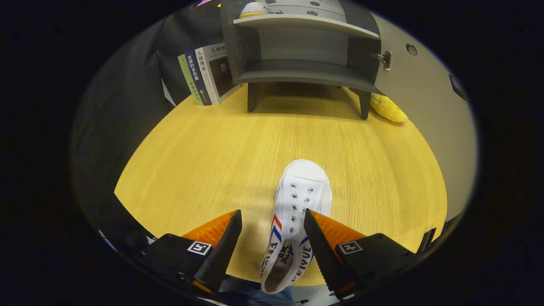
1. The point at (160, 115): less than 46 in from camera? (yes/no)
yes
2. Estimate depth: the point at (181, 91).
585 mm
